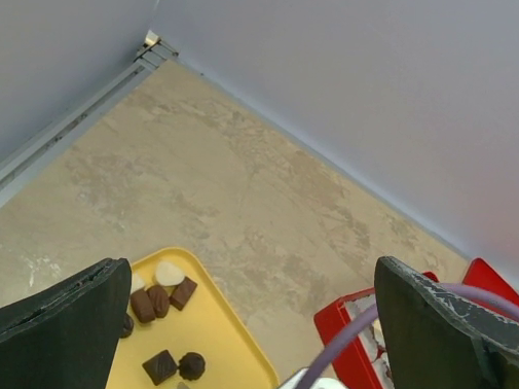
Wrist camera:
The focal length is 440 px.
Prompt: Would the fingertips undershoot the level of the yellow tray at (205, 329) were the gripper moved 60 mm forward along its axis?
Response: Yes.

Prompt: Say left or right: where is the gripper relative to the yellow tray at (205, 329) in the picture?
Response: Right.

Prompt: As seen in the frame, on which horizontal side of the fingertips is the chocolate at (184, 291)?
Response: Left.

